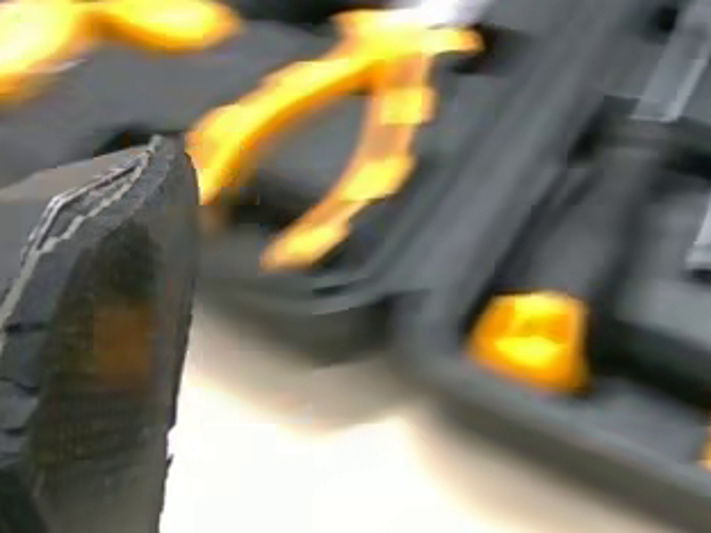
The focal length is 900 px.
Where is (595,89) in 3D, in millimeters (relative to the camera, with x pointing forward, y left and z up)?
(236, -65, 48)

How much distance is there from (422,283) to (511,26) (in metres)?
0.098

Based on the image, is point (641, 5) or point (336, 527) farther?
point (641, 5)

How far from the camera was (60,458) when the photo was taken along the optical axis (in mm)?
64

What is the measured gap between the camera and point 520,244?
0.667 ft

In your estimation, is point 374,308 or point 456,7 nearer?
point 374,308

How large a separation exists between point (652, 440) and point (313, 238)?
0.088 meters

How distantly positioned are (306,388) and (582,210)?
77mm

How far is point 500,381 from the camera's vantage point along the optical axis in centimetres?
17.9

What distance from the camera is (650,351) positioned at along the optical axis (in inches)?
7.41

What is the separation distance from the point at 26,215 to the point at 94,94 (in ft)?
0.594

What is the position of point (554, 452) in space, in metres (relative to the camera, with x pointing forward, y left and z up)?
(0.179, -0.041, -0.038)

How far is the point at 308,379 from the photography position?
21.2 cm

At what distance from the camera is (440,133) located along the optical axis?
22.8cm

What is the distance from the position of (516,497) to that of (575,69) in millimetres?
119

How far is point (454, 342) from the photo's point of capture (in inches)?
7.37

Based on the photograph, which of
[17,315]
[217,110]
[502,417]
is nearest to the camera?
[17,315]

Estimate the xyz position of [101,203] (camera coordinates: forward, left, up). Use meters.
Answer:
(0.077, 0.021, 0.005)

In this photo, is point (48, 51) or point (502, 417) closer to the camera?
point (502, 417)

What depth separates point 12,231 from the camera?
0.072 m

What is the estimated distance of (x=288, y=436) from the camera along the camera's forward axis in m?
0.203

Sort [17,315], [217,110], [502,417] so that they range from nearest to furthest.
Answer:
[17,315] < [502,417] < [217,110]
